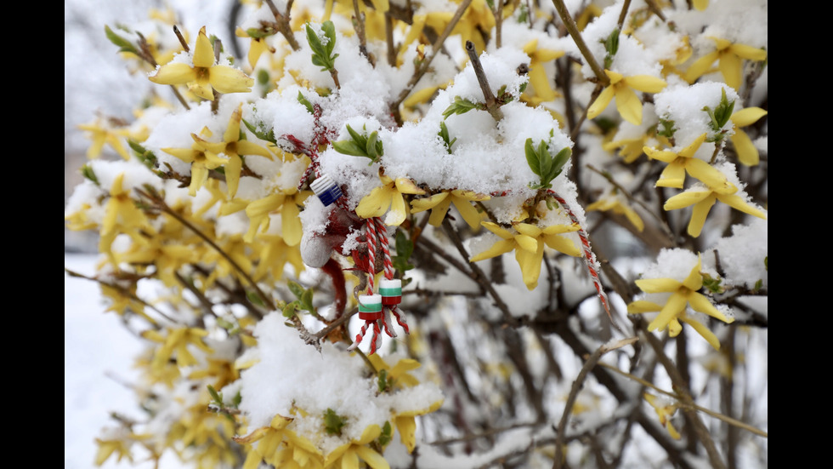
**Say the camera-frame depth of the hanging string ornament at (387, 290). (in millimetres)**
216 mm

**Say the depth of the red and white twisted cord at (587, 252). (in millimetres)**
231 mm

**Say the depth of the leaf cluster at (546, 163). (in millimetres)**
214 mm

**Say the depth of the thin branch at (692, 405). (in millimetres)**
294 mm

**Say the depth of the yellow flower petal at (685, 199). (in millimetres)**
249 mm

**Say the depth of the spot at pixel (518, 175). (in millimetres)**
232 mm

